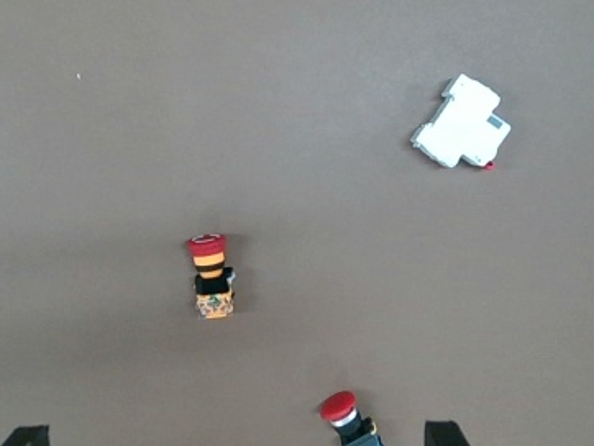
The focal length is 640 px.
Question: How far from the camera would you say the surface at (294,189) is?
A. 62 centimeters
B. 90 centimeters
C. 130 centimeters
Answer: A

Question: how far away is the surface at (309,210) from the camera in this shot
A. 62 centimeters
B. 44 centimeters
Answer: A

Question: Estimate the distance between the camera and the surface at (307,54).
A. 60 centimeters
B. 18 centimeters
C. 33 centimeters
D. 110 centimeters
Answer: A

Question: What's the depth to the surface at (501,125)?
A. 58 centimeters
B. 34 centimeters
Answer: A

